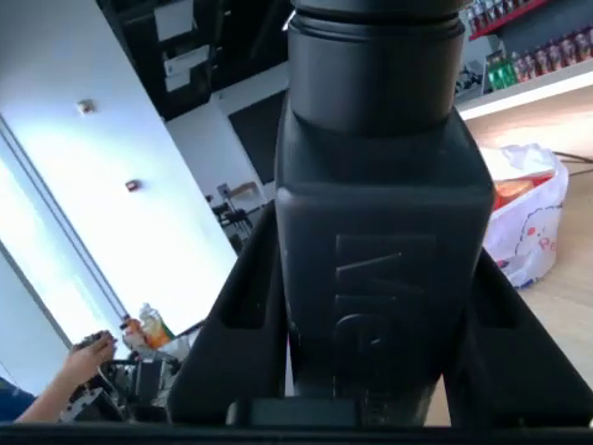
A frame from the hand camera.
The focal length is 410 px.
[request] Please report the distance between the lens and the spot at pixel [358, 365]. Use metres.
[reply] 0.09 m
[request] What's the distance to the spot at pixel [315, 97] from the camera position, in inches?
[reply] 3 in
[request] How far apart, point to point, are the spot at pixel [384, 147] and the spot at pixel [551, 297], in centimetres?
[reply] 45 cm
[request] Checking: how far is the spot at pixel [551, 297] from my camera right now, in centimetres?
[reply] 42 cm
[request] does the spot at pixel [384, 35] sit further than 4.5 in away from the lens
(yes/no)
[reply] no
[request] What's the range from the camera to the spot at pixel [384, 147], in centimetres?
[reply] 7 cm
